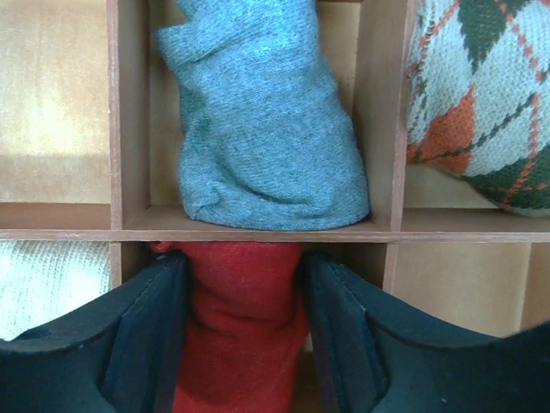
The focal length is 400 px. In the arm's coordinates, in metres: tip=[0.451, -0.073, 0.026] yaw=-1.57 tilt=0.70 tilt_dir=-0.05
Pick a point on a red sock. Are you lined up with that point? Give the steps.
Red sock: at (246, 321)
Going straight down, the gripper lands at: (245, 256)
Offset right in the picture ≈ 0.000 m
Offset up in the picture ≈ -0.017 m
Picture right, in the arm's axes = (cos(yaw), sin(yaw)) = (cos(-1.57), sin(-1.57)) = (0.001, -1.000)
Picture up, in the arm's axes = (-sin(yaw), cos(yaw)) = (1.000, 0.001)
Move = offset right × picture right + offset up × picture up = 0.000 × (0.001, -1.000) + (-0.017) × (1.000, 0.001) = (-0.017, 0.000) m
Goal = tip + move = (0.451, -0.073) + (-0.017, 0.000) = (0.434, -0.073) m
Distance to move = √((-0.017)² + 0.000²) = 0.017 m
Lined up (within 0.02 m)? 0.017 < 0.02, so yes
